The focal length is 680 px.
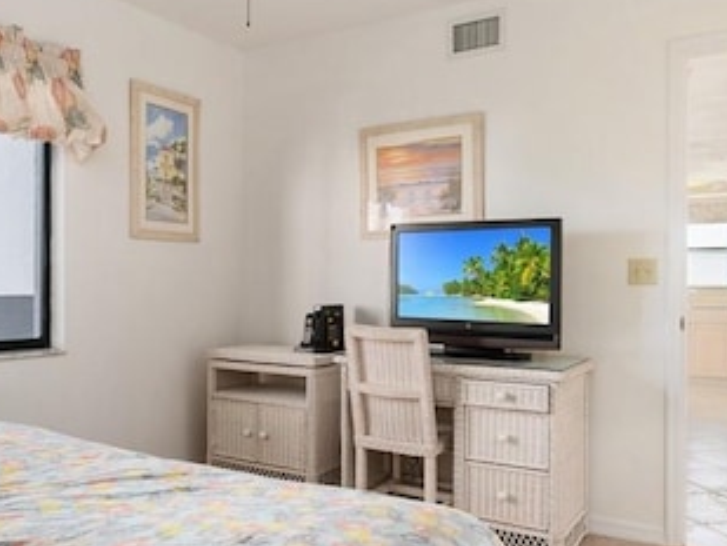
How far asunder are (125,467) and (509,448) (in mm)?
1776

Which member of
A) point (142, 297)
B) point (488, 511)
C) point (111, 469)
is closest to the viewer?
point (111, 469)

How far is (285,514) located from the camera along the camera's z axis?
121 cm

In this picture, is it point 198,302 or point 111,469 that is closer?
point 111,469

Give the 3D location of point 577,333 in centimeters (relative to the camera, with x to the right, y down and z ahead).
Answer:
(99, 28, 320)

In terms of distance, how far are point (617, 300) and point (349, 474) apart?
1.48 meters

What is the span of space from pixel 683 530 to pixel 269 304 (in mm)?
2385

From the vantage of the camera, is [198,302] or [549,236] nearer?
[549,236]

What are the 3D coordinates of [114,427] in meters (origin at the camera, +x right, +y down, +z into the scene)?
(-1.21, 0.75, 3.25)

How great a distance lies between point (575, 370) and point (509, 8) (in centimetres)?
178

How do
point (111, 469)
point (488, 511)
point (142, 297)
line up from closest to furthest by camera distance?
point (111, 469) < point (488, 511) < point (142, 297)

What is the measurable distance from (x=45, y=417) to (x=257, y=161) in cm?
189

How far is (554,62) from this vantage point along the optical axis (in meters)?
3.26

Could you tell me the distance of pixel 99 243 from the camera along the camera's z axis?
322cm

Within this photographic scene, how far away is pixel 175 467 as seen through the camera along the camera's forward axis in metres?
1.53

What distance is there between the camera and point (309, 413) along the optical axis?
10.6 ft

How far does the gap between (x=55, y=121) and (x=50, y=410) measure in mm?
1272

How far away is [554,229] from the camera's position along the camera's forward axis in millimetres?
3011

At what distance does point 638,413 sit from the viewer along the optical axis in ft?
10.1

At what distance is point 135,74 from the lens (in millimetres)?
3440

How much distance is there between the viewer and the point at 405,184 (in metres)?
3.61

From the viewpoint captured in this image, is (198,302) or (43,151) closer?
(43,151)

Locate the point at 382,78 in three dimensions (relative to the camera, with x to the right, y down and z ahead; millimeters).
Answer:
(98, -1054, 3714)
